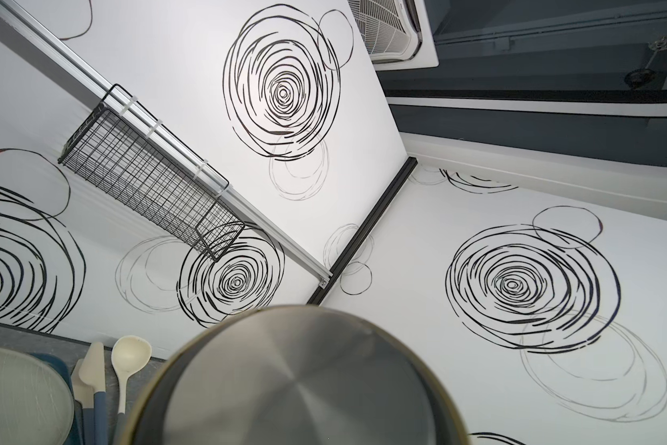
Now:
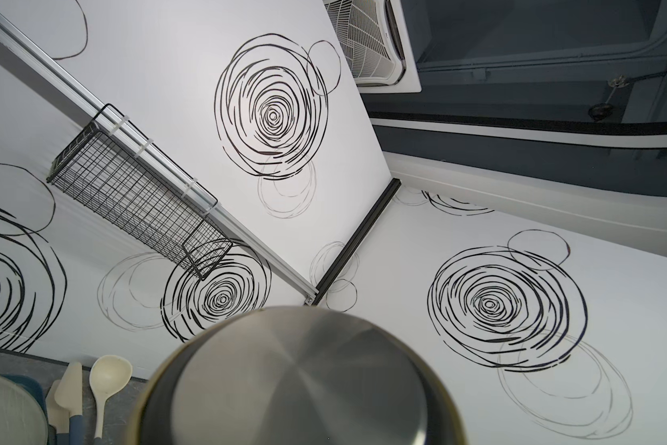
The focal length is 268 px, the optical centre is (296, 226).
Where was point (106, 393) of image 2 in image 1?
[127, 371]
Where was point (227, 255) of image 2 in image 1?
[240, 238]
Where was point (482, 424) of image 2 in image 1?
[503, 405]
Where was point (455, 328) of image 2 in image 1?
[475, 309]
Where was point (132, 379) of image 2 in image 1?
[152, 359]
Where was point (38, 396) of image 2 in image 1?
[64, 373]
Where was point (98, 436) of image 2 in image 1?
[121, 412]
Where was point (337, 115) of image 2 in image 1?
[350, 91]
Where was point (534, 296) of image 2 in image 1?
[561, 276]
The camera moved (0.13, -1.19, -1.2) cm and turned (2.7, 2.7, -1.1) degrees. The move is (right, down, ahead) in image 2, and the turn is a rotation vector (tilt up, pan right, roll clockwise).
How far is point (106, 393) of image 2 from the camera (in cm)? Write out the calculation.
Same point in image 1: (127, 371)
Lens distortion: small, but non-square pixels can throw off triangulation
Estimated depth ≈ 53.5 cm
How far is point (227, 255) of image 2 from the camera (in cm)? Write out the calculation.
Same point in image 1: (240, 238)
Lens distortion: small
Without the rotation = (240, 238) rotated by (-2.7, -2.7, 1.1) degrees = (226, 250)
Parallax in y = 250 - 255 = -5 px, too small to triangulate
Estimated depth ≈ 73.2 cm
